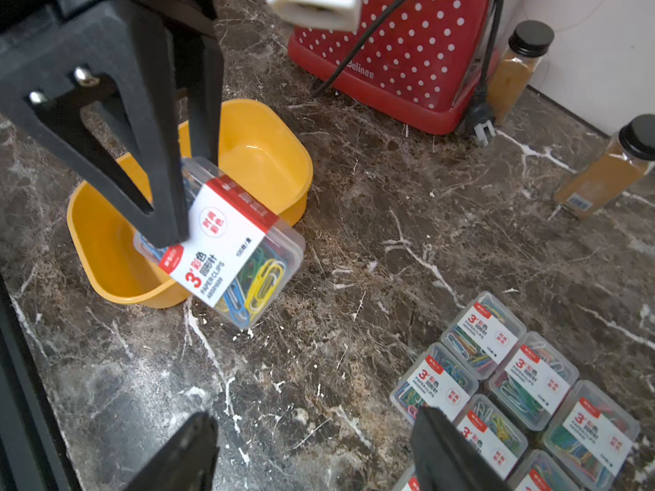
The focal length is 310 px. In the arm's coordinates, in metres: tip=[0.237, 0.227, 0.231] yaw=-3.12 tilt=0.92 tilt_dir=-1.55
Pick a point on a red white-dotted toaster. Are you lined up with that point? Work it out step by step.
Red white-dotted toaster: at (399, 60)
Where the gripper would land if it went straight down: (318, 416)
Offset right in the picture ≈ 0.098 m
Offset up in the picture ≈ 0.354 m
Picture right, in the arm's axes = (cos(yaw), sin(yaw)) = (cos(-3.12), sin(-3.12)) = (-1.000, -0.022)
Picture up, in the arm's axes = (-sin(yaw), cos(yaw)) = (0.022, -1.000)
Move = offset right · picture right + offset up · picture up = 0.098 · (-1.000, -0.022) + 0.354 · (0.022, -1.000) = (-0.090, -0.356) m
Goal = tip + move = (0.237, 0.227) + (-0.090, -0.356) = (0.147, -0.129) m
Length of the move = √((-0.090)² + (-0.356)²) = 0.367 m
Lined up (within 0.02 m)? 0.367 ≥ 0.02, so no
